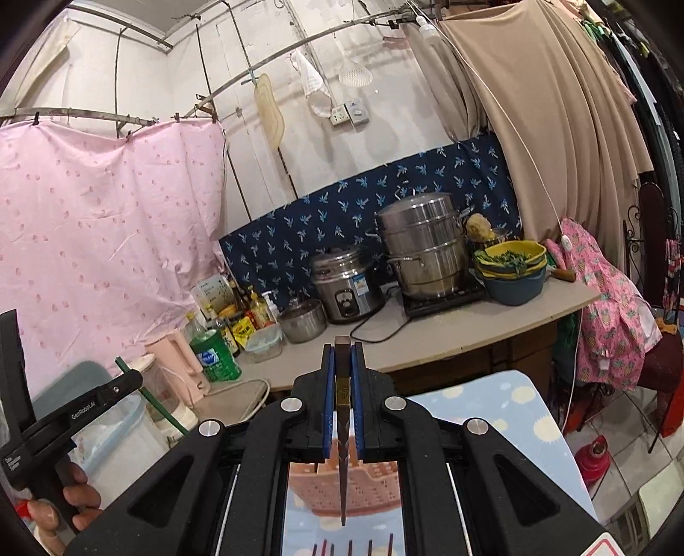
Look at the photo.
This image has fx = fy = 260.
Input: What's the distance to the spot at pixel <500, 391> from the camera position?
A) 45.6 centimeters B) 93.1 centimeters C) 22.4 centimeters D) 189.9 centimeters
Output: A
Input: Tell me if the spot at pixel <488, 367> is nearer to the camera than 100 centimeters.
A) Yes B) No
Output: A
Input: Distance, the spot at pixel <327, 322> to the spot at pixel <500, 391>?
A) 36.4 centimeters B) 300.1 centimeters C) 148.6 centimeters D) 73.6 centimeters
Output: D
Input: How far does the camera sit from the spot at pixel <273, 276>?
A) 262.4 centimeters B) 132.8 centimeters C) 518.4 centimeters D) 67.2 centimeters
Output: B
